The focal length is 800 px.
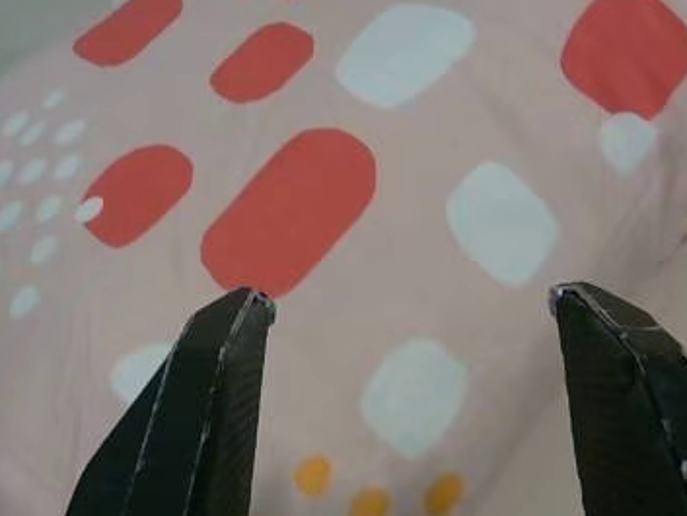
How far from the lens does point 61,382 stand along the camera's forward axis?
0.29 metres

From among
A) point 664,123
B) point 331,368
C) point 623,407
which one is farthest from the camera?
point 664,123

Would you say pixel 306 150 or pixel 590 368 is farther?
pixel 306 150

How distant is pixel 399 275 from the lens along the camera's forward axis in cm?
28.4

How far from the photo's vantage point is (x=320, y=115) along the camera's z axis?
315 mm

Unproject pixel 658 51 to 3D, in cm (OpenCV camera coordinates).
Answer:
(12.7, -8.3, 31.3)

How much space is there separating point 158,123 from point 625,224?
196mm

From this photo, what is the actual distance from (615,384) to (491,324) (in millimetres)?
192

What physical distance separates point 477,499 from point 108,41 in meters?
0.28

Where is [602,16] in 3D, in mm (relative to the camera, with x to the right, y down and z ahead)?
(105, -98, 316)

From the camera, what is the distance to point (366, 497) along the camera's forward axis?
268 millimetres

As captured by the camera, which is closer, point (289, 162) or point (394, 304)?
point (394, 304)

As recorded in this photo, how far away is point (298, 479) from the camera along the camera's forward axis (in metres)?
0.27

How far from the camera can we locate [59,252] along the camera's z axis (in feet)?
1.04

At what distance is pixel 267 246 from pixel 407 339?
62 millimetres

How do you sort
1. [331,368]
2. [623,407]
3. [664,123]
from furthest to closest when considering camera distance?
[664,123]
[331,368]
[623,407]

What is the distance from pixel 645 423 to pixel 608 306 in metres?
0.02

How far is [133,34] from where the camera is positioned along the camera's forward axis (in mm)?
387

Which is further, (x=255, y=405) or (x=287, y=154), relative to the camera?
(x=287, y=154)

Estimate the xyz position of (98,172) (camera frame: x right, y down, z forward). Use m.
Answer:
(-0.103, -0.036, 0.334)

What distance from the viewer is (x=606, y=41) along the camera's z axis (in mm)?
312

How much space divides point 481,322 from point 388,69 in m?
0.11

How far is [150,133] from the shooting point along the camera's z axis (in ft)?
1.11
